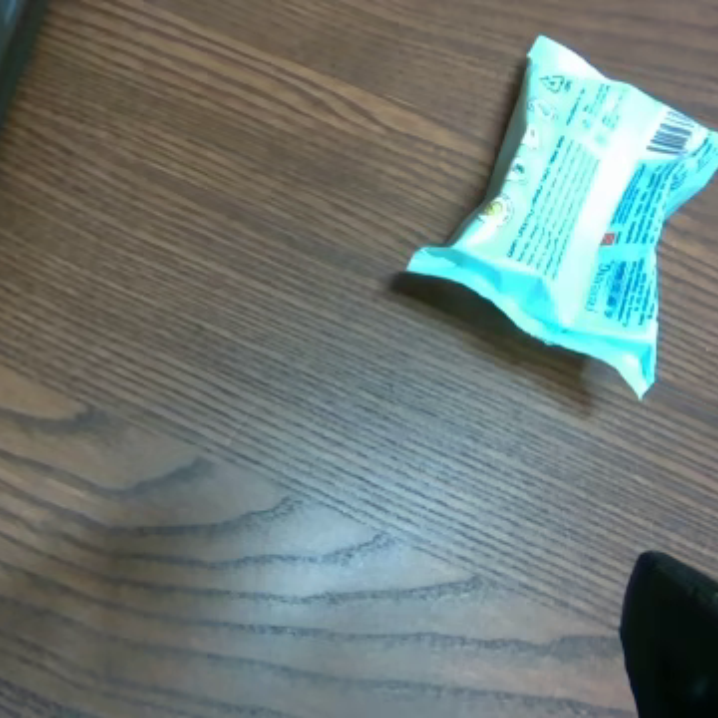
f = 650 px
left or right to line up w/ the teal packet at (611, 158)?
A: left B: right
B

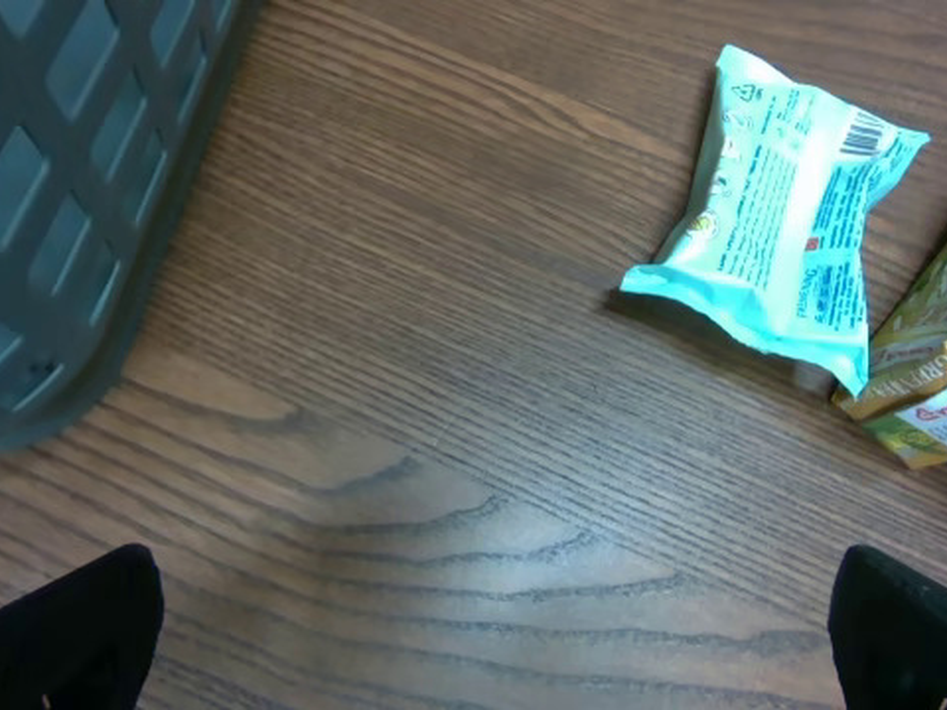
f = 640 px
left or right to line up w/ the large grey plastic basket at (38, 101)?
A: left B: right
A

